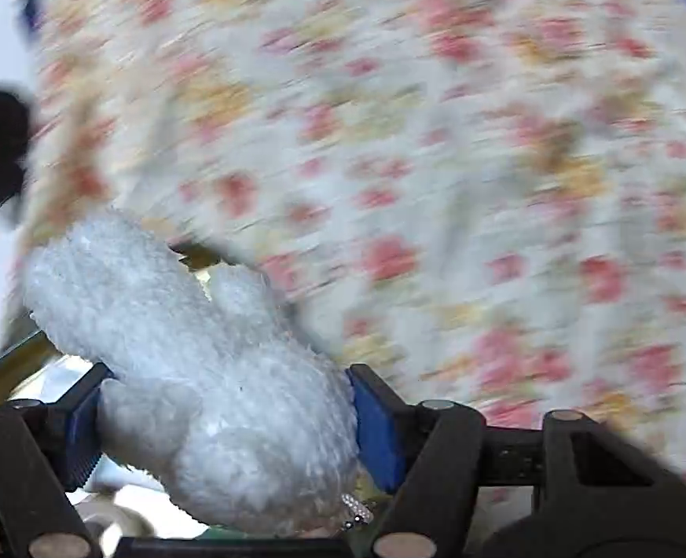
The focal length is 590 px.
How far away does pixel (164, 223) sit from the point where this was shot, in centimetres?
36.3

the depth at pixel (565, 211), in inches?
11.6

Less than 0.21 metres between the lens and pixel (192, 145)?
No

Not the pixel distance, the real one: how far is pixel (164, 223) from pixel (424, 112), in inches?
6.9

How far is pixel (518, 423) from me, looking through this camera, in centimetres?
26.1

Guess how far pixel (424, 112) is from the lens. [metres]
0.319

